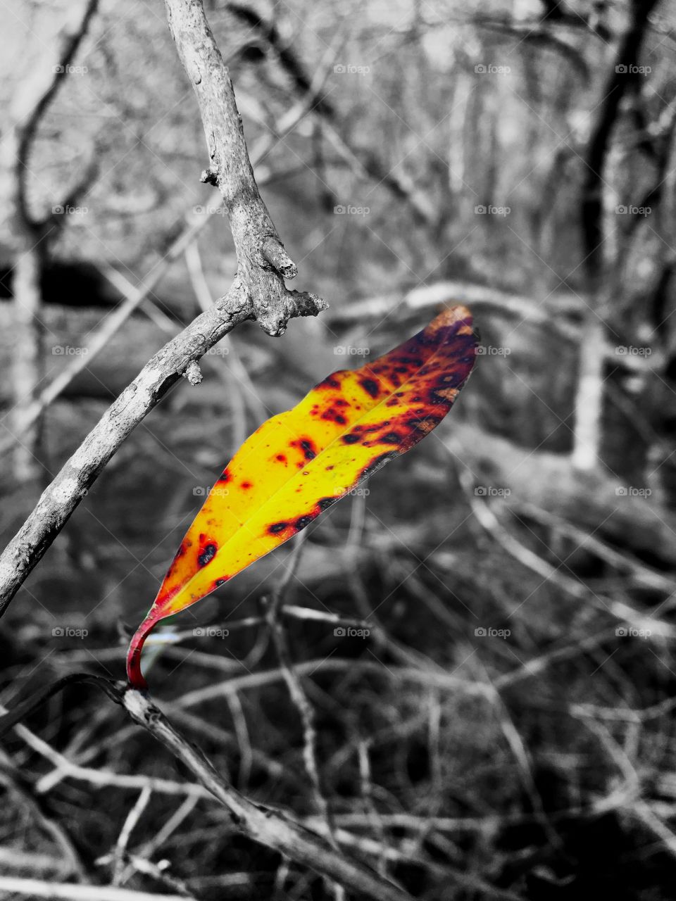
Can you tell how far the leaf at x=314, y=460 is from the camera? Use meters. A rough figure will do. The depth is 0.18 meters.
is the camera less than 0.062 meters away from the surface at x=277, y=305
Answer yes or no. no
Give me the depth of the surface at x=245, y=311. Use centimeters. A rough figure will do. Its depth is about 15 centimeters.
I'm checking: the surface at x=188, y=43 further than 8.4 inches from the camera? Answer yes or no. no
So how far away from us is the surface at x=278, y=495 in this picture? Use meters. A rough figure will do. Somewhere near 0.17 meters.
